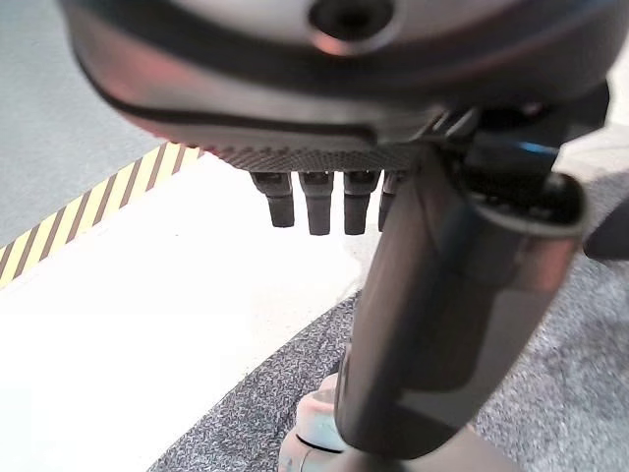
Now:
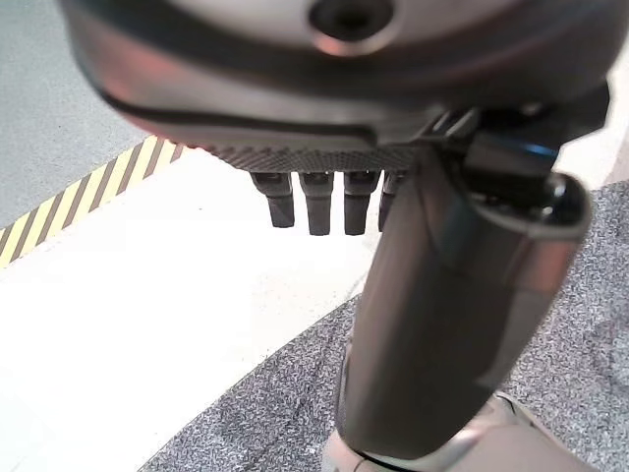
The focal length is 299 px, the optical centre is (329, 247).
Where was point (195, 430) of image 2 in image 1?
[178, 451]
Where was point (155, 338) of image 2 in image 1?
[137, 364]
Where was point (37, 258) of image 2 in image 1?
[16, 290]
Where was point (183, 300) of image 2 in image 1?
[163, 324]
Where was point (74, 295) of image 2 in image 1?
[54, 326]
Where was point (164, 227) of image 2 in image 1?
[142, 254]
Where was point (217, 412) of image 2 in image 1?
[200, 432]
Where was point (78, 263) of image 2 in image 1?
[57, 293]
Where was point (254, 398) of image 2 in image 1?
[235, 416]
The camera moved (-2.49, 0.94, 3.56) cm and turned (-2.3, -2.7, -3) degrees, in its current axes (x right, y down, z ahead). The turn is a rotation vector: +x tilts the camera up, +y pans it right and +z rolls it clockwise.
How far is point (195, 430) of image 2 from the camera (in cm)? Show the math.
In image 1: (178, 451)
Lens distortion: small
With the camera's turn undone = (178, 451) rotated by (2.3, 2.7, 3) degrees = (189, 422)
Parallax in y = 422 - 430 = -8 px, too small to triangulate
Estimated depth ~ 47.0 cm
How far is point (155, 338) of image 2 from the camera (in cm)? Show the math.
In image 1: (137, 364)
Lens distortion: small
With the camera's turn undone = (137, 364) rotated by (2.3, 2.7, 3) degrees = (154, 338)
Parallax in x = 154 - 155 = -1 px, too small to triangulate
Estimated depth ~ 50.9 cm
